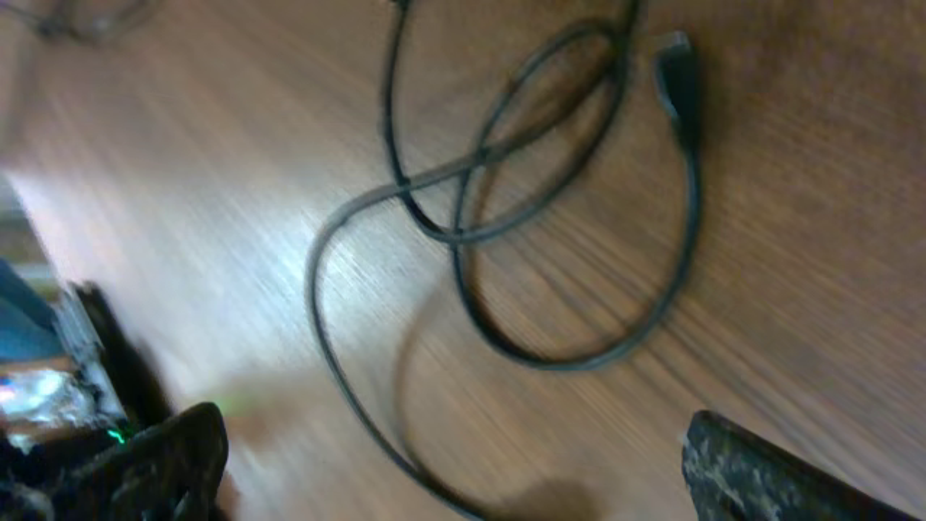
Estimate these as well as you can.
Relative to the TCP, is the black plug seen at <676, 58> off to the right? yes
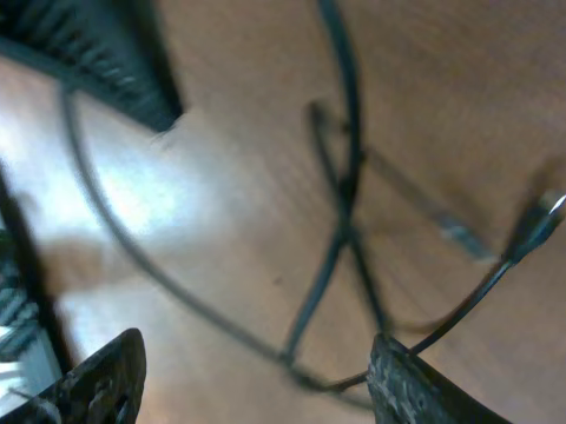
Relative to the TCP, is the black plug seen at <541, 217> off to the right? yes
